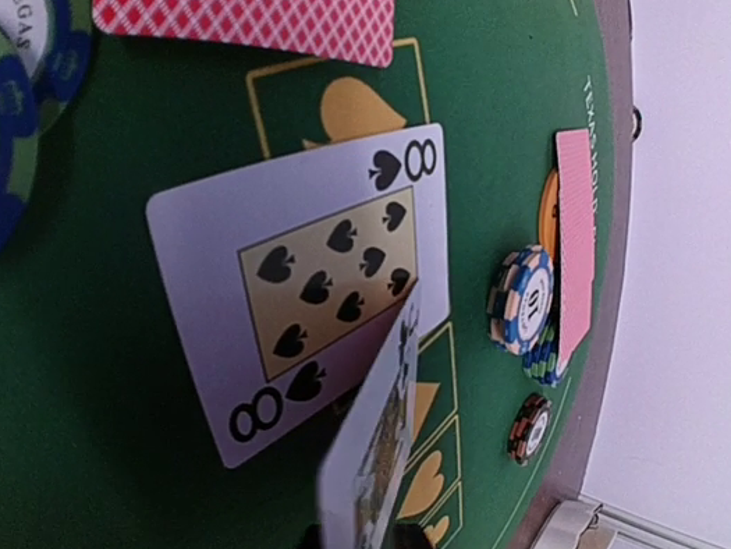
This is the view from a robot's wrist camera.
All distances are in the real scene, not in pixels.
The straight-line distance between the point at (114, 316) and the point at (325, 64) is 66 mm.
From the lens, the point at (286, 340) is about 103 mm away.
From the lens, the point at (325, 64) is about 95 mm away.
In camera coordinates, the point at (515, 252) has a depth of 182 mm.
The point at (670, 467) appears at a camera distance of 487 mm.
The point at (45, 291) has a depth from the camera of 62 mm.
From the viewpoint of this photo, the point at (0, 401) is 58 mm away.
